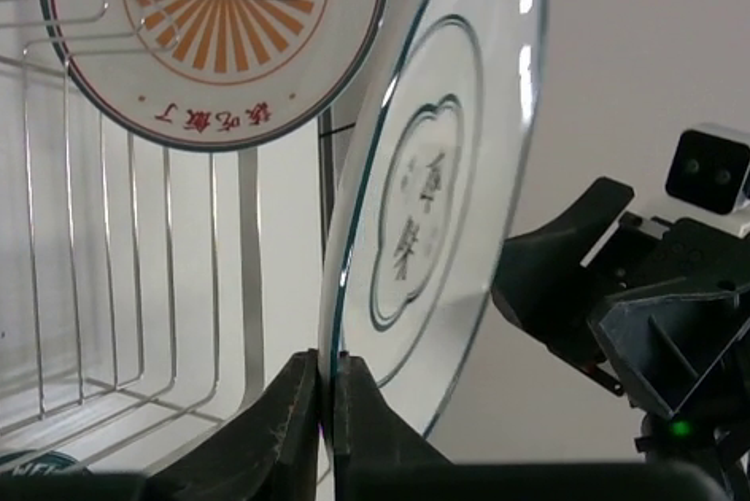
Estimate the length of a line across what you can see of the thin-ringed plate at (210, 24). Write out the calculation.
True size ≈ 19.4 cm
Opposite edges: (48, 27), (377, 27)
Size in pixels = 377 - 48 = 329 px
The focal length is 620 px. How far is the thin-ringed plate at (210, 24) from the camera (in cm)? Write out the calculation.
Depth = focal length * true size / size in pixels = 620 * 19.4 / 329 = 36.6 cm
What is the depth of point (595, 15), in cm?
84.4
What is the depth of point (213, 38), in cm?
36.2
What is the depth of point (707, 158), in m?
0.346
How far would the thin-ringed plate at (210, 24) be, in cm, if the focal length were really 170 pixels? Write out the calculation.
Depth = focal length * true size / size in pixels = 170 * 19.4 / 329 = 10.0 cm
